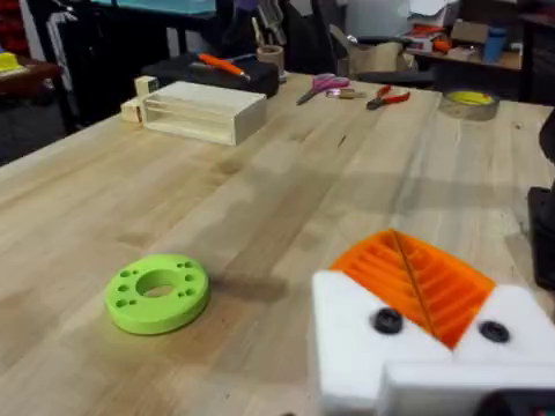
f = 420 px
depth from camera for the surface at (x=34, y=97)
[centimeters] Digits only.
346.1
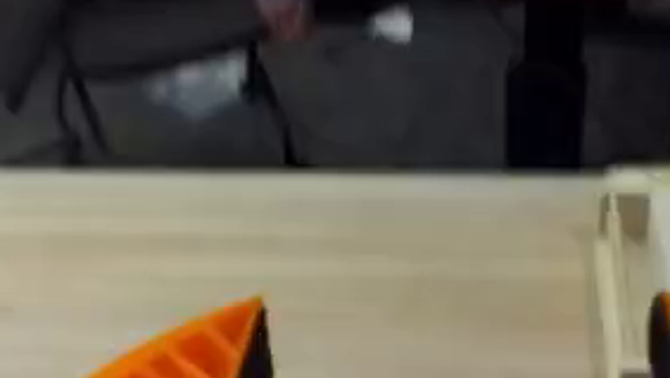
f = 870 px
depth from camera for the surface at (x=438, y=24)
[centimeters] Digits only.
326.4
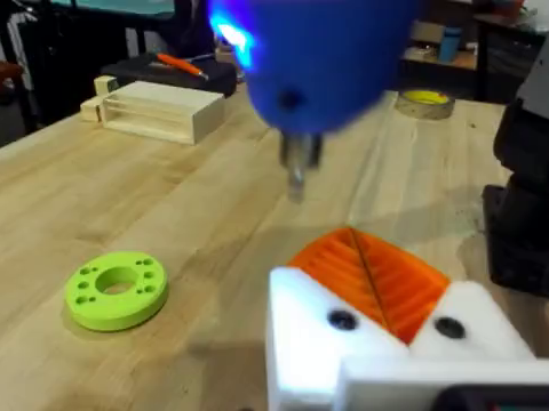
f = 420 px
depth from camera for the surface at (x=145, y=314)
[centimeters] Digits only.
35.1
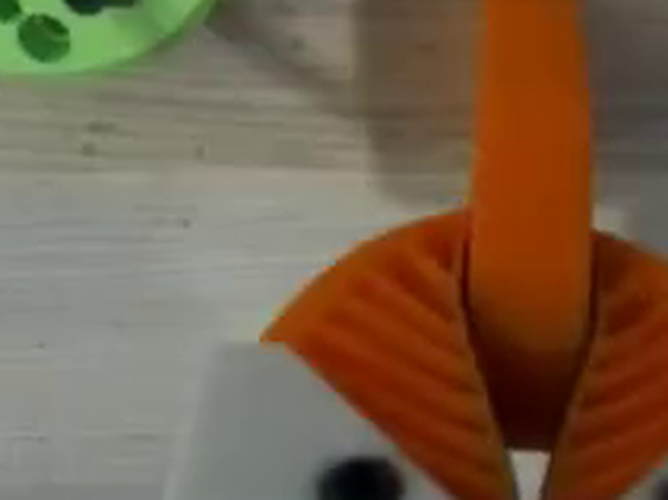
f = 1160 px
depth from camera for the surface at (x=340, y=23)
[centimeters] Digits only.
23.6
